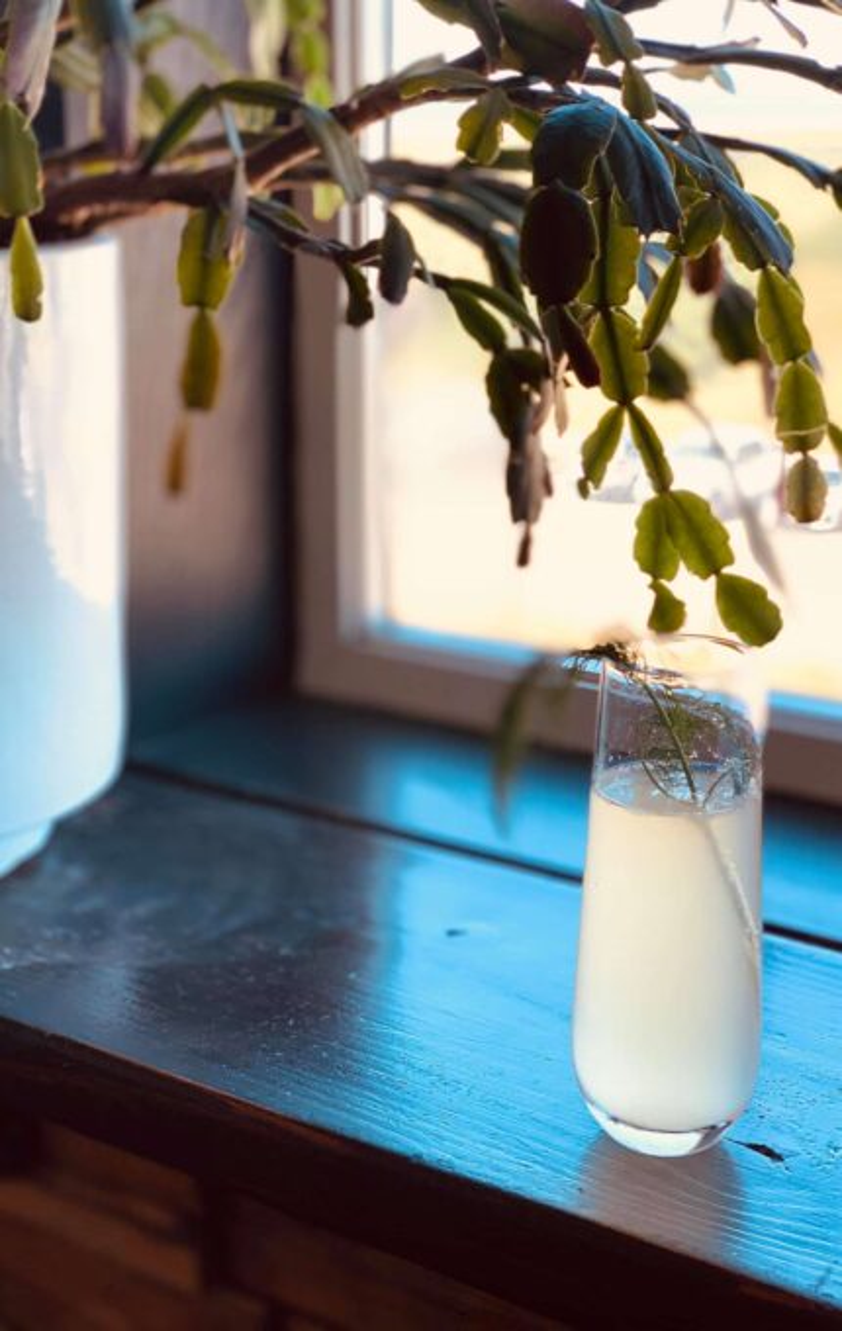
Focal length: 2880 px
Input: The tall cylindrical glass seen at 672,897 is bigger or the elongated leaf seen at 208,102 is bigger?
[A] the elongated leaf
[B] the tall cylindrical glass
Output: [B] the tall cylindrical glass
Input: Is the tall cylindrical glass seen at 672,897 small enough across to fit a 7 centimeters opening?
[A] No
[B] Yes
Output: [B] Yes
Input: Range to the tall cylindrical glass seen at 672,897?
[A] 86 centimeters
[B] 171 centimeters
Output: [A] 86 centimeters
